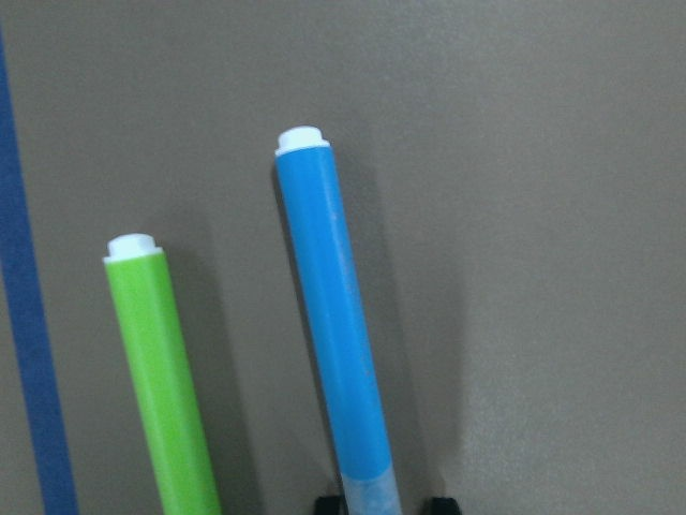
Input: For this image, determine the depth of the spot at pixel (366, 175).
A: 242 millimetres B: 145 millimetres
Output: B
Input: Report the depth value at the spot at pixel (27, 334).
A: 144 millimetres B: 93 millimetres
Output: A
Input: dist the spot at pixel (487, 235) to the spot at pixel (42, 482)?
A: 152 millimetres B: 76 millimetres
Output: A
Input: Estimate the true distance between the spot at pixel (366, 175) and the spot at pixel (27, 334).
A: 109 millimetres B: 231 millimetres C: 488 millimetres
Output: A
Input: Quick one: depth of the spot at pixel (487, 235)?
A: 249 millimetres B: 148 millimetres
Output: B
